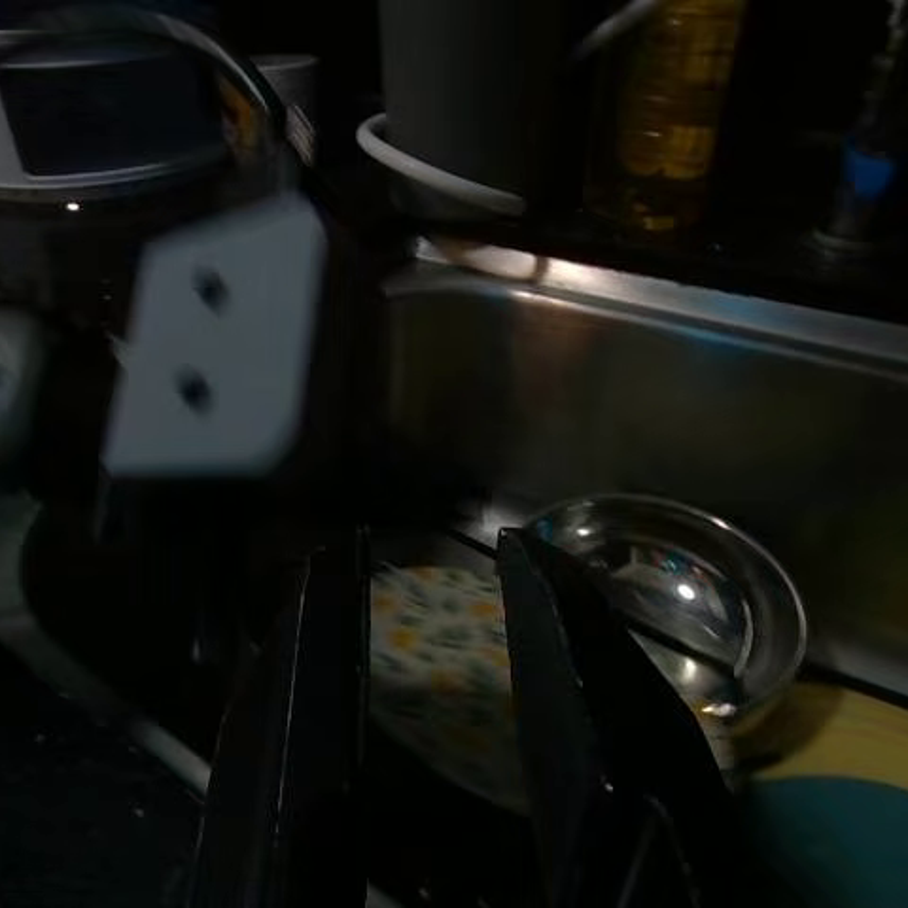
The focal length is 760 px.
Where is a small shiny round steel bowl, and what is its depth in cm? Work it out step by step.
Position in the image: (714, 610)
Opposite edges: (607, 495), (785, 689)
Span in the image = √((785 − 607)² + (689 − 495)²) = 263 px
True span ≈ 15.0 cm
Distance from the camera = focal length × true span ÷ span in the image = 760 × 15.0 ÷ 263 = 43.3 cm
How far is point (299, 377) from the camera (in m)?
0.129
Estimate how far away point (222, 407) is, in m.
0.136
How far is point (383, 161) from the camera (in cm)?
49.2
